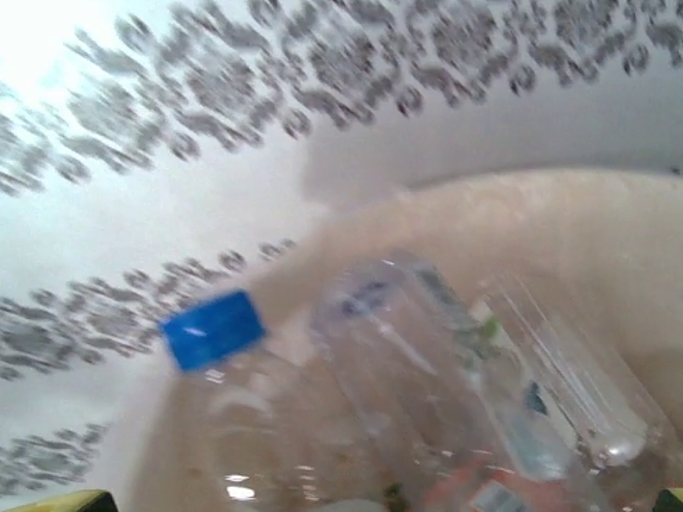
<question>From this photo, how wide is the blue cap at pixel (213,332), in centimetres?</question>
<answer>Roughly 2.0 centimetres.</answer>
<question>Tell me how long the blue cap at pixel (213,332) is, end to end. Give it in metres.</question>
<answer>0.029 metres or so.</answer>
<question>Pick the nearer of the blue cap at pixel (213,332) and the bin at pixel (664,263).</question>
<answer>It looks like the blue cap is nearer.</answer>
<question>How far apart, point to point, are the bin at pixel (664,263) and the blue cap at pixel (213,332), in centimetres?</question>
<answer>My estimate is 19.4 centimetres.</answer>
